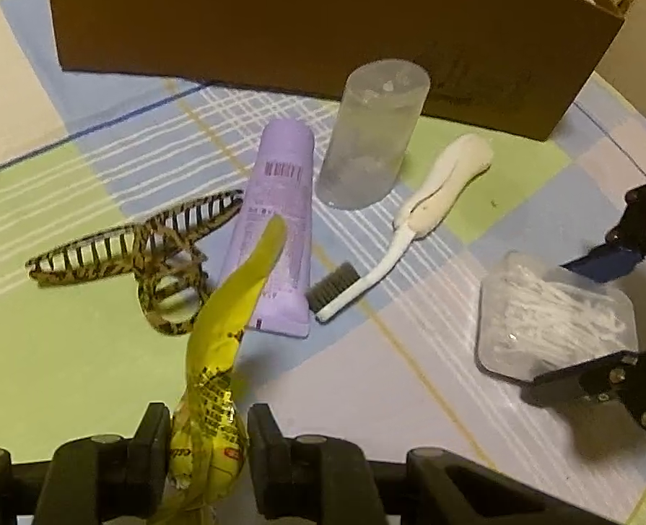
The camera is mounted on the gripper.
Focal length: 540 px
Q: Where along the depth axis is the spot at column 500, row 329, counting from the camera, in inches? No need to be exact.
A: 10 in
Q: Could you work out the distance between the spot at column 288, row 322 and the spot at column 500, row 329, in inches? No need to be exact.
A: 4 in
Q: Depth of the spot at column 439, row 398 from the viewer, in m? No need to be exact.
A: 0.25 m
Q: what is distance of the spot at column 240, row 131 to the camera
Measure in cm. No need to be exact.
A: 31 cm
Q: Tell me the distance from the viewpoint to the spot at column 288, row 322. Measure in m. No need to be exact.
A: 0.24 m
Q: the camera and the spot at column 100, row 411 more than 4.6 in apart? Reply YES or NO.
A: YES
